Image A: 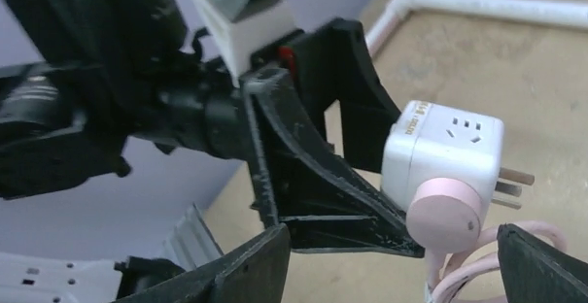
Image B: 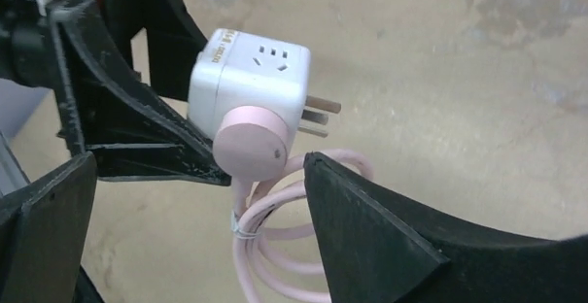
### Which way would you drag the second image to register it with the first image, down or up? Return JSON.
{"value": "down"}

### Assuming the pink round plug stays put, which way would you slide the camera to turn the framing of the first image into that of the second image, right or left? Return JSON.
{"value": "right"}

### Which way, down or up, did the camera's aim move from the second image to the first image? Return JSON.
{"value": "up"}

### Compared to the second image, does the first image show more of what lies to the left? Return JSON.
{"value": "yes"}

